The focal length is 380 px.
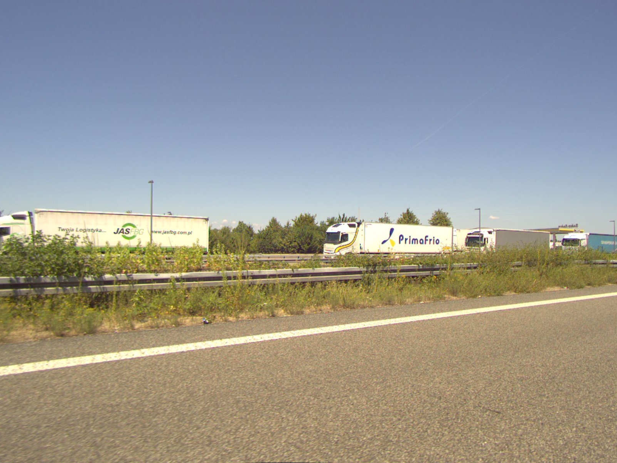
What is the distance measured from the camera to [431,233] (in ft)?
142

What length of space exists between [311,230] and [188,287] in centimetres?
4764

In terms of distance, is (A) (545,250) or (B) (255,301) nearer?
(B) (255,301)

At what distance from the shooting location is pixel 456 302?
29.2 feet

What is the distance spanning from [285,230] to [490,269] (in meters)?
43.0

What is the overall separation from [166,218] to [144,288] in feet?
93.0

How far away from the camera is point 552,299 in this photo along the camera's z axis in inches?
383

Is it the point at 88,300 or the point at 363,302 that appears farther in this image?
the point at 363,302

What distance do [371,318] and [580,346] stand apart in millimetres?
2998

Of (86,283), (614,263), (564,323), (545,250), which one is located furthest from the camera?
(614,263)

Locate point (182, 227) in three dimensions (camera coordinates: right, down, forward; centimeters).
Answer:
(-1161, -39, 3426)

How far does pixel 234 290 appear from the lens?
24.1 ft

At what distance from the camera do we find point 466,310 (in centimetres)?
803

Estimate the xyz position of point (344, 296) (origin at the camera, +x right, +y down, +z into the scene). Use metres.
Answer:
(0.75, 1.34, 8.11)

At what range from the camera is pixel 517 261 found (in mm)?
13257

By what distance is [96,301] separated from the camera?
6.75m

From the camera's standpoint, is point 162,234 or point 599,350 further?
point 162,234

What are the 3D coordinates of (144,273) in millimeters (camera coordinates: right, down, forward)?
(-3072, 759, 6953)

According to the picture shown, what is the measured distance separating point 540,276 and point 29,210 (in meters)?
32.9

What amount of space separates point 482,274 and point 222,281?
7955 mm

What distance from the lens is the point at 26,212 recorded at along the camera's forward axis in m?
28.0

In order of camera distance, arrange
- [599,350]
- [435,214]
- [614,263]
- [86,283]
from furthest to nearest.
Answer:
[435,214] → [614,263] → [86,283] → [599,350]

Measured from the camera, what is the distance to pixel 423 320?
271 inches
